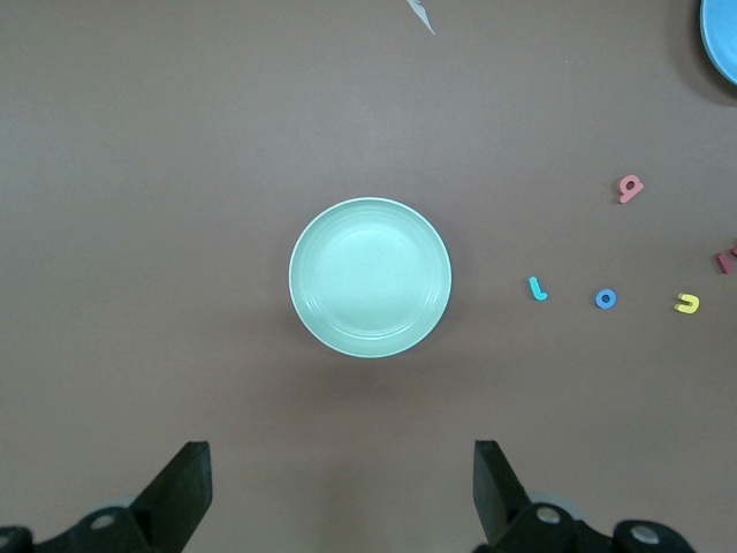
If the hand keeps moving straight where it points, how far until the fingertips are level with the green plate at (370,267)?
15.9 inches
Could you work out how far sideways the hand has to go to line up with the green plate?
0.3 inches to the right
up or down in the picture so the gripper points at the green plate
up
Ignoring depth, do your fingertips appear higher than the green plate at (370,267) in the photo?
no
